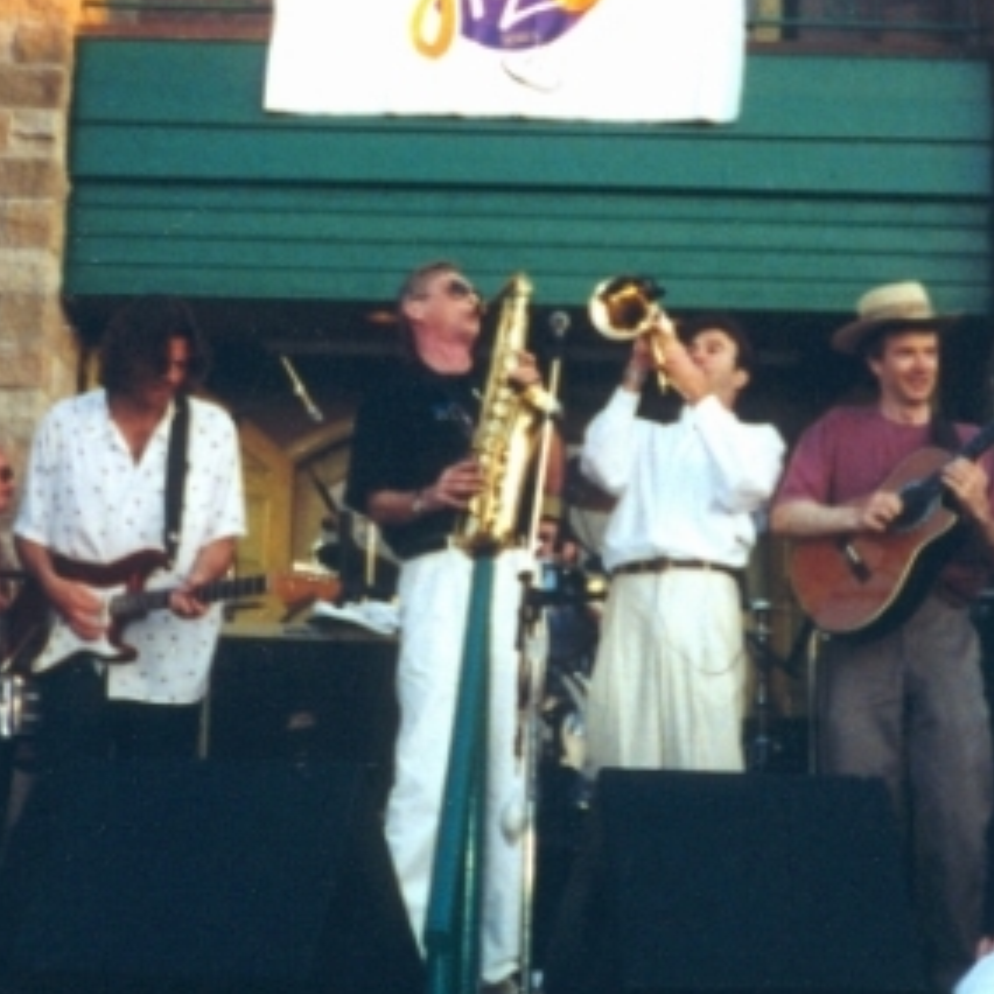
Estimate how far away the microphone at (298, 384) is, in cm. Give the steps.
Edges: (278, 353), (320, 424)
Physical span across the line of sight: about 35.1 cm
Apparent span = sqrt((320 - 278)^2 + (424 - 353)^2) = 82 px
Focal length: about 2540 px
Depth = focal length * physical span / apparent span = 2540 * 35.1 / 82 = 1087.2 cm
